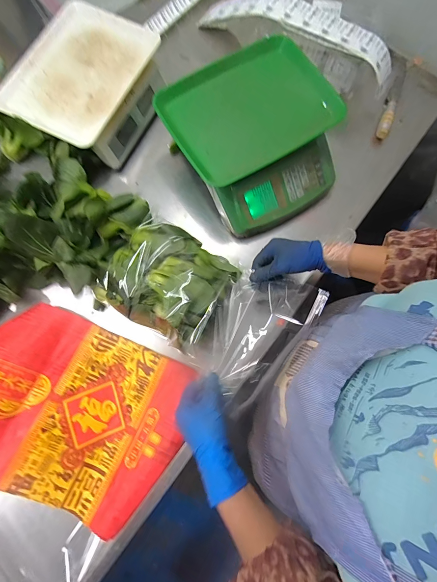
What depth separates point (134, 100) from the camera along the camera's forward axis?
1.847 feet

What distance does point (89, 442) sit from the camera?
18.79 inches

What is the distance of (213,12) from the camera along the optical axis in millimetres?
641

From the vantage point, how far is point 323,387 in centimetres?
26.0

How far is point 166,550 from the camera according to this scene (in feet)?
3.759

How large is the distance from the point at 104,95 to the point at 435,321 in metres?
0.628

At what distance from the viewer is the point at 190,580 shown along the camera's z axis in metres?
1.134

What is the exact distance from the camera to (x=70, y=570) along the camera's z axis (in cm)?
44.1

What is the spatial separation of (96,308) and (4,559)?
39.5 cm

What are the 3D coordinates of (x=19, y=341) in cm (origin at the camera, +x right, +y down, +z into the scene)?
(-32.6, 8.3, 47.2)

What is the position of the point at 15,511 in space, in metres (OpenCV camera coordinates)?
(-0.331, 0.360, 0.469)

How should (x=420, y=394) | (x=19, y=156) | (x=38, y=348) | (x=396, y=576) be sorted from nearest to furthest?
(x=396, y=576)
(x=420, y=394)
(x=38, y=348)
(x=19, y=156)

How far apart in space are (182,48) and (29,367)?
0.758m

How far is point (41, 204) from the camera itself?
1.773 ft

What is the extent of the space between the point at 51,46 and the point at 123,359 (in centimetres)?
60.6

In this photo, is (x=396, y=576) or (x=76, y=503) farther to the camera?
(x=76, y=503)

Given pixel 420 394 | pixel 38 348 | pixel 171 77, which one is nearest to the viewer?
pixel 420 394

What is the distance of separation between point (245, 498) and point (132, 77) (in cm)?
71.0

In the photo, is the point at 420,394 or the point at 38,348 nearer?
the point at 420,394

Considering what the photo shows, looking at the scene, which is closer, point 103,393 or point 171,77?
point 103,393

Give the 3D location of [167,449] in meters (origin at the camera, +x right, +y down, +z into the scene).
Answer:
(-0.082, 0.257, 0.461)

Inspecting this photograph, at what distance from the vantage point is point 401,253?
0.382m

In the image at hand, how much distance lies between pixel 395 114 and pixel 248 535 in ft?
2.646
